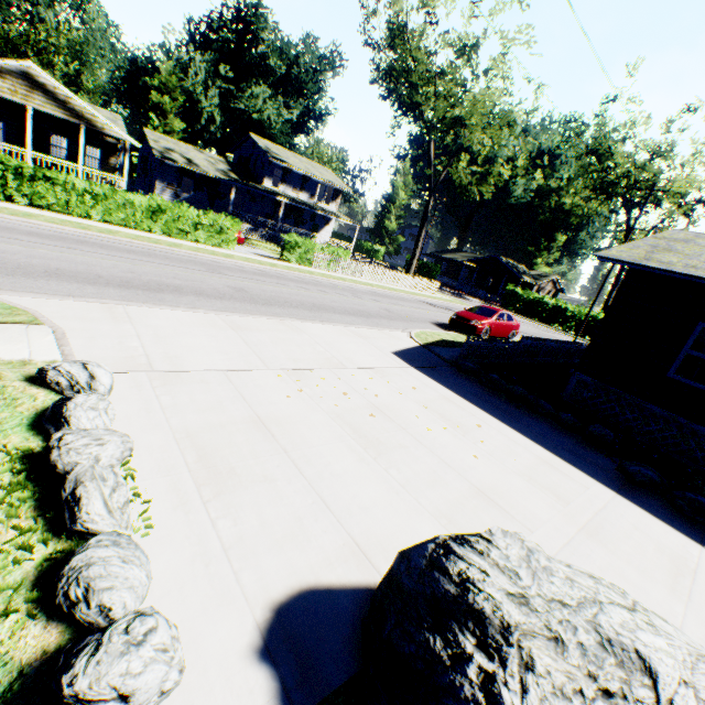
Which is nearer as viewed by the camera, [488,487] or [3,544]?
[3,544]

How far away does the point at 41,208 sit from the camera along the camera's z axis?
16.0 m

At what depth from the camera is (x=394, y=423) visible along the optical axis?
261 inches

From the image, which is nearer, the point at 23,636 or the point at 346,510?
the point at 23,636

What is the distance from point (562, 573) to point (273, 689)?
217 cm

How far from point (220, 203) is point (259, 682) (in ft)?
132

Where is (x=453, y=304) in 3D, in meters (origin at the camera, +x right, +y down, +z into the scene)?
(9.11, -4.33, 31.88)

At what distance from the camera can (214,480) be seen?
13.1 feet

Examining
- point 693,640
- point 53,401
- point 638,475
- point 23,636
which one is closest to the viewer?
point 23,636

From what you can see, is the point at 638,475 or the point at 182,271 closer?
the point at 638,475

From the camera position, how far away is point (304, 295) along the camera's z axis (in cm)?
1545

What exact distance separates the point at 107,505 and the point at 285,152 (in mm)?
46105

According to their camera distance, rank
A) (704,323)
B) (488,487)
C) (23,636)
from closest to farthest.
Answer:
(23,636), (488,487), (704,323)

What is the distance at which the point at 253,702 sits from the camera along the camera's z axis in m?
2.32

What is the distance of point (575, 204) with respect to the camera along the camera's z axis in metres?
67.2

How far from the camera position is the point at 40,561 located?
2.69m

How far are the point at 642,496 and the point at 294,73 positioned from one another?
61863 mm

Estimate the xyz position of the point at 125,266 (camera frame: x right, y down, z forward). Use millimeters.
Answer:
(-7335, -2789, 11367)

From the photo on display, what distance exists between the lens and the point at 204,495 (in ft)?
12.4

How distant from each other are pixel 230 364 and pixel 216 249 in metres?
15.4

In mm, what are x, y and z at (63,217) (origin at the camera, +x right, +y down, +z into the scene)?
(-12734, -5943, 15523)

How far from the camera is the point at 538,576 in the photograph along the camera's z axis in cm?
246

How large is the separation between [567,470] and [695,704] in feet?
18.1
